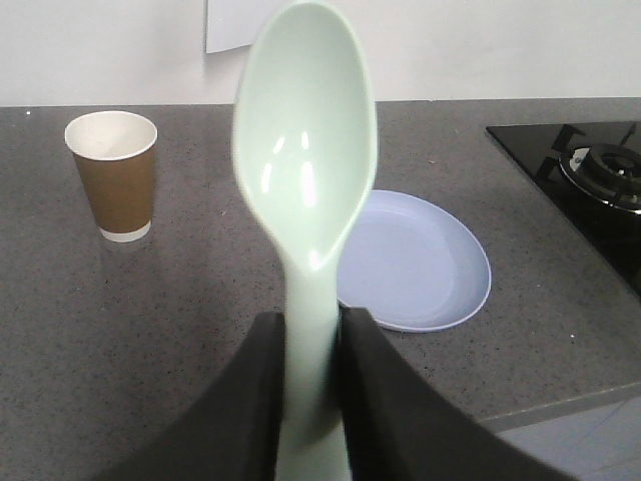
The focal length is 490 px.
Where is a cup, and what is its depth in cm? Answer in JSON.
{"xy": [110, 142], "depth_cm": 51.3}
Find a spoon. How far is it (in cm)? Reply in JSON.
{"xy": [305, 142], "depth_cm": 13.9}
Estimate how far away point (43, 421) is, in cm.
42.1
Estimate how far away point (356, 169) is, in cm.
13.6
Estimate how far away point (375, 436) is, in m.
0.077
